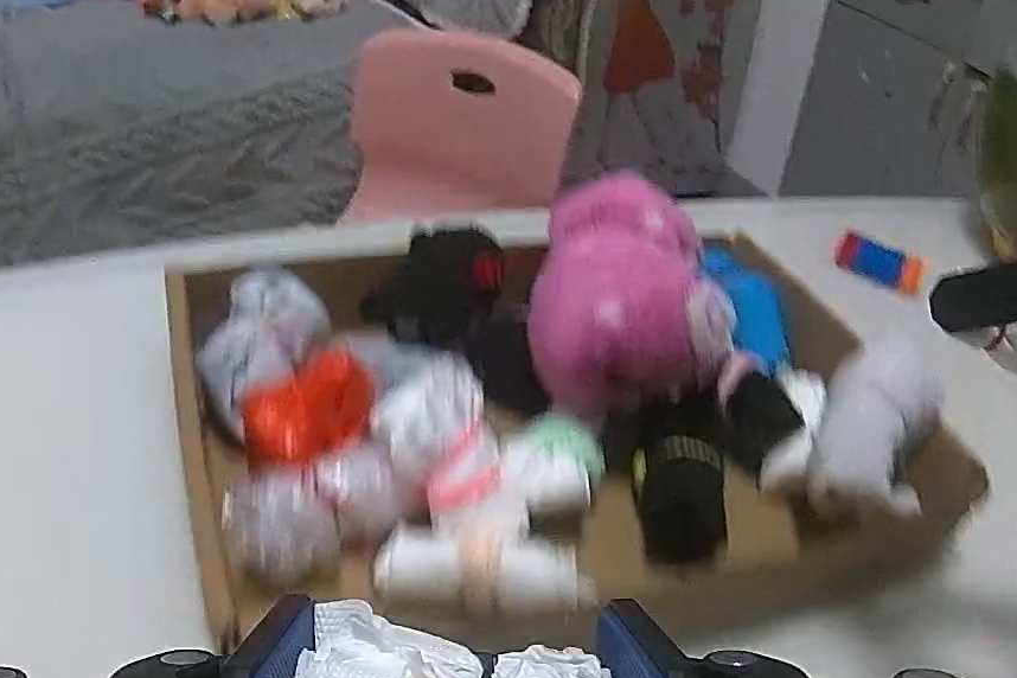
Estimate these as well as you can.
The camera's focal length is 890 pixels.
Drag the cardboard box @ 774,565 horizontally toward the nearest side edge of the frame. Which of its sides is at the back, right or left?
(A) right
(B) left

B

Suppose the cardboard box @ 774,565 gets flicked horizontally so it crosses the whole picture before leaving. Does it go right or left?
(A) right
(B) left

B

